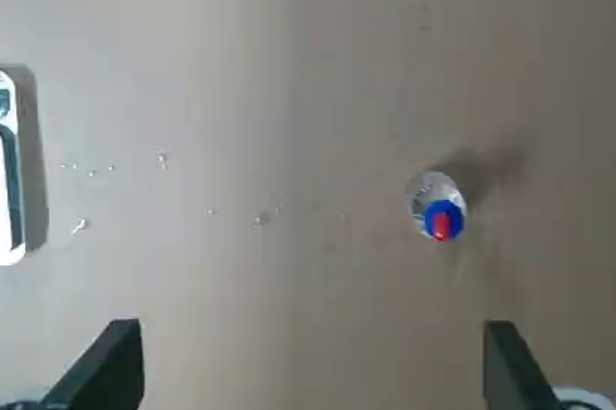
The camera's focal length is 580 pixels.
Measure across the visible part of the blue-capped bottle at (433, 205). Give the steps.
Real span: about 5.5 cm
Edge pixels: (410, 205), (466, 205)
Span in the image = 466 - 410 = 56 px
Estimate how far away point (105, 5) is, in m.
0.60
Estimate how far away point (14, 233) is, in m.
0.60
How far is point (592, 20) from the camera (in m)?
0.59
